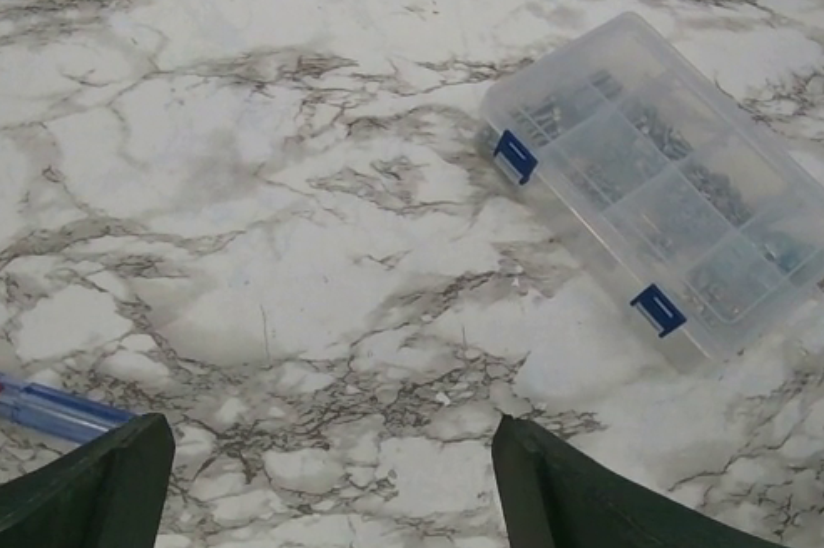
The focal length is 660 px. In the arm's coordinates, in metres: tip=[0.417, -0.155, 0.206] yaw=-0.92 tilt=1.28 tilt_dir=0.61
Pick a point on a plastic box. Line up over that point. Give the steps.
Plastic box: at (702, 226)
Spot straight below the gripper: (298, 540)
Error right in the image ≈ 0.217 m
Error up in the image ≈ 0.166 m
Image right, in the arm's axes = (cos(yaw), sin(yaw)) = (cos(-0.92), sin(-0.92)) = (0.606, -0.796)
Image up, in the arm's axes = (-sin(yaw), cos(yaw)) = (0.796, 0.606)
Move = error right × image right + error up × image up = 0.217 × (0.606, -0.796) + 0.166 × (0.796, 0.606) = (0.264, -0.072) m
Target = tip + move = (0.417, -0.155) + (0.264, -0.072) = (0.681, -0.227) m
Distance to move = √(0.264² + (-0.072)²) = 0.274 m
Lined up already (within 0.02 m)? 0.274 ≥ 0.02, so no
